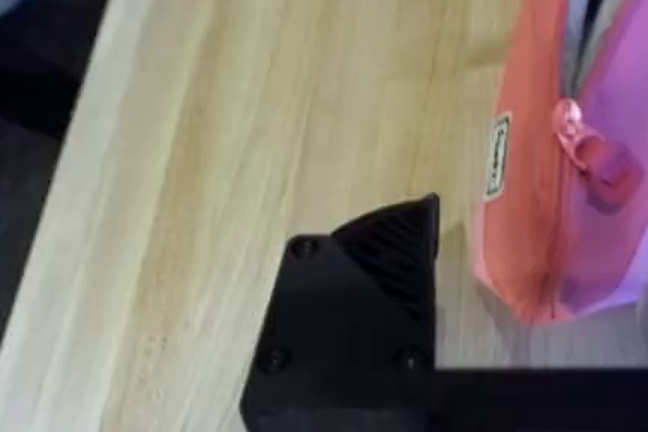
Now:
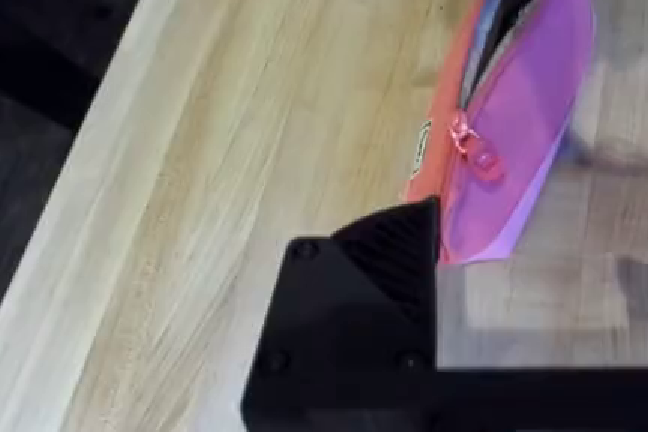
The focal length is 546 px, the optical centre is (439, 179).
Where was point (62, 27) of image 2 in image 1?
[74, 47]
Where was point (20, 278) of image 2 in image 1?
[0, 368]
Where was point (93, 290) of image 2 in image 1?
[88, 378]
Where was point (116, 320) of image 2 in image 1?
[118, 417]
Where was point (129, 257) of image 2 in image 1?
[127, 331]
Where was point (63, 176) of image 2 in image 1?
[41, 232]
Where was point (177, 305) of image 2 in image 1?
[193, 393]
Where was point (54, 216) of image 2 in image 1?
[34, 285]
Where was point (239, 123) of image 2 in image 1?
[245, 142]
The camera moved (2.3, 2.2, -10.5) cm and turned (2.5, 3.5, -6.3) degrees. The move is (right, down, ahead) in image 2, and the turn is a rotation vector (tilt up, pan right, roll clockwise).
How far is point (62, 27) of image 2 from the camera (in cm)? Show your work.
Match in image 1: (74, 47)
Lens distortion: small
Without the rotation = (74, 47) rotated by (-2.5, -3.5, 6.3) degrees = (45, 25)
Shift in x = 45 - 62 = -17 px
Pixels from centre = 45 - 439 = -394 px
Depth = (focal length · move right - pixels from centre · move ahead) / shift = (546 · 2.3 - (-394) · (-10.5)) / (-17) = (1255.8 - 4137) / (-17) = -2881.2 / (-17) = 169.5 cm
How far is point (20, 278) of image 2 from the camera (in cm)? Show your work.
Match in image 1: (0, 368)
Lens distortion: small
Without the rotation = (0, 368) rotated by (-2.5, -3.5, 6.3) degrees = (-86, 351)
Shift in x = -86 - 20 = -106 px
Pixels from centre = -86 - 439 = -525 px
Depth = (focal length · move right - pixels from centre · move ahead) / shift = (546 · 2.3 - (-525) · (-10.5)) / (-106) = (1255.8 - 5512.5) / (-106) = -4256.7 / (-106) = 40.2 cm
